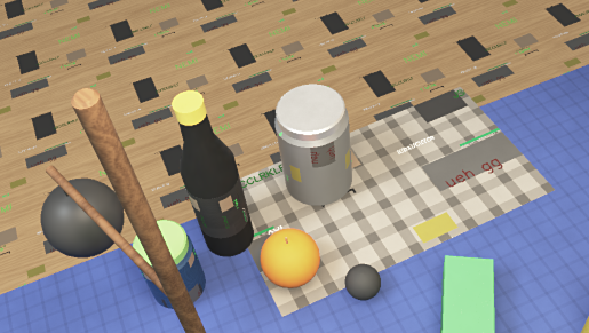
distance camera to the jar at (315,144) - 0.774 m.
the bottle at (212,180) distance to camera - 0.723 m.
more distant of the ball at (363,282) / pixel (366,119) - Pixel (366,119).
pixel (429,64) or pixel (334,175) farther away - Pixel (429,64).
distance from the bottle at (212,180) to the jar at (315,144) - 0.125 m.
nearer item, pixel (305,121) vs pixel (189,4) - Pixel (305,121).
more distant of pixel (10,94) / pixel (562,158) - Pixel (10,94).
